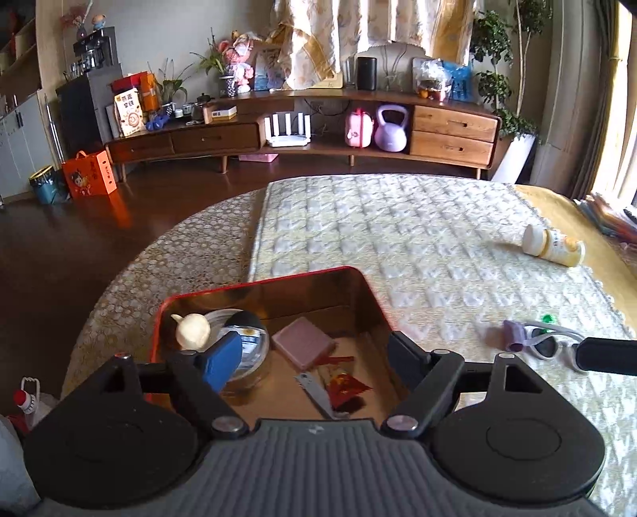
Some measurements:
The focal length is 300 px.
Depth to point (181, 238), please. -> 421 mm, roughly.
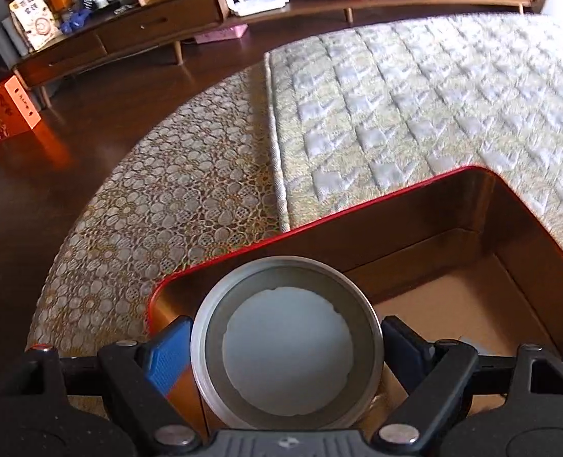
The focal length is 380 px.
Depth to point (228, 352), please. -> 132 mm, roughly.
